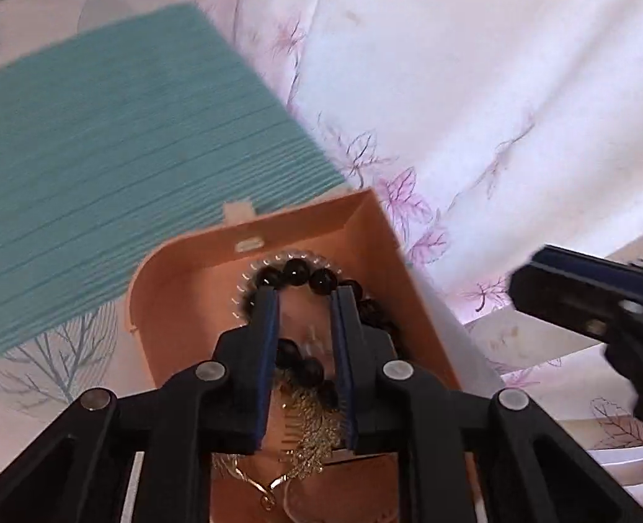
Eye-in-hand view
Prompt: Which lies at a shorter distance from the camera: the spot at (x=394, y=72) or the pink jewelry box at pixel (x=366, y=220)?
Response: pink jewelry box at pixel (x=366, y=220)

Prompt: Report the depth value at the teal mat at pixel (x=100, y=177). In mm, please.
Response: 205

Prompt: How far is the white floral curtain at pixel (x=503, y=22) from me, looking through this camera in mm?
Response: 218

Prompt: So how far is the teal mat at pixel (x=100, y=177) from the white floral curtain at pixel (x=503, y=22) in mm?
Response: 304

Prompt: Please compute the straight-line distance between the pink jewelry box at pixel (x=366, y=220) and the spot at (x=581, y=11). In mm, please.
Response: 212

Prompt: How much distance separates the camera from the spot at (x=66, y=23) in mm?
Response: 235

Prompt: what's the real distance the spot at (x=394, y=72) to the spot at (x=118, y=423)
In mm, please.
Response: 328

